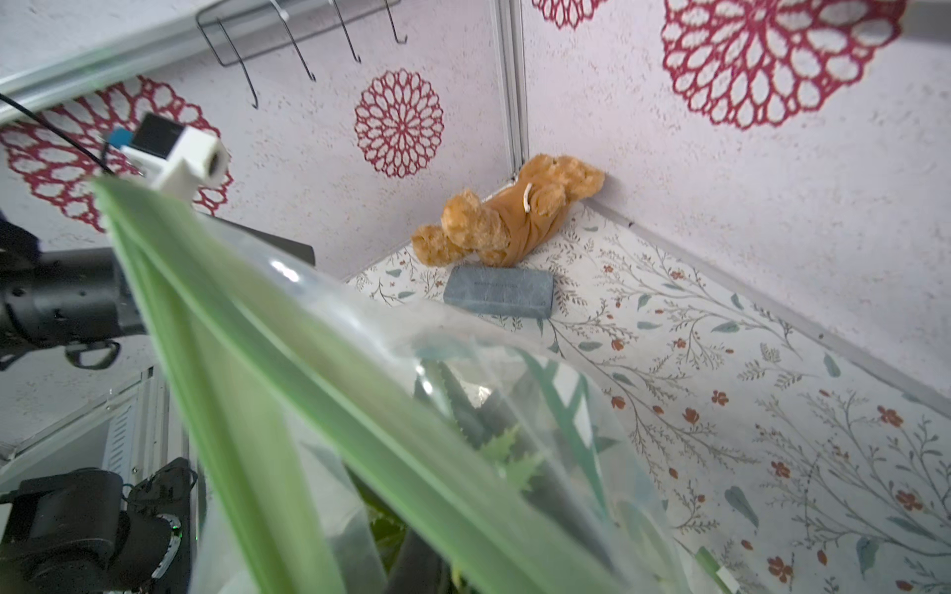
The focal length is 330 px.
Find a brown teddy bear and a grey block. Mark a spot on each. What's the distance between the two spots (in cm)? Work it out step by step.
Brown teddy bear: at (500, 227), depth ≈ 46.7 cm
Grey block: at (497, 291), depth ≈ 49.5 cm
Gap in the image plane ≈ 8.4 cm
Depth gap = 49.5 - 46.7 = 2.8 cm
Total distance = sqrt(gap in the image plane^2 + depth gap^2) = sqrt(8.4^2 + 2.8^2) = 8.9 cm
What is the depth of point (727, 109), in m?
0.399
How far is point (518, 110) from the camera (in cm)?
69.7
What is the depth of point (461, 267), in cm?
53.7
